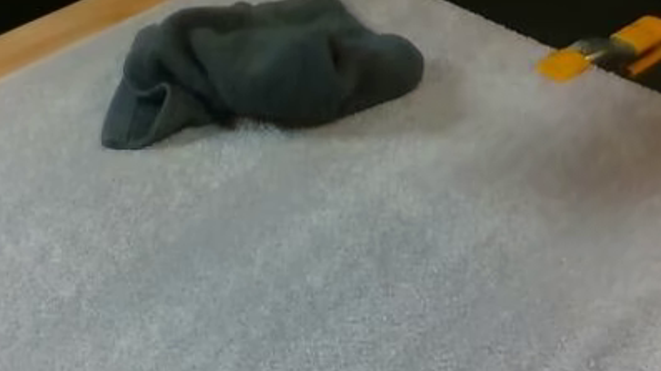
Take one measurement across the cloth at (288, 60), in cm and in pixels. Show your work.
Physical span ≈ 20.1 cm
Endpoints: (117, 88), (408, 41)
Span in the image = √((408 − 117)² + (88 − 41)²) = 295 px
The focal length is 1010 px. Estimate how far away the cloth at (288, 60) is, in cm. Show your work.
Distance from the camera = focal length × physical span / span in the image = 1010 × 20.1 / 295 = 68.8 cm
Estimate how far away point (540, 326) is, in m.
0.546
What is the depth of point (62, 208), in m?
0.604
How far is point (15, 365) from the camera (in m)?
0.518
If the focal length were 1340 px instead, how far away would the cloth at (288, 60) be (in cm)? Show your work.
Distance from the camera = focal length × physical span / span in the image = 1340 × 20.1 / 295 = 91.3 cm
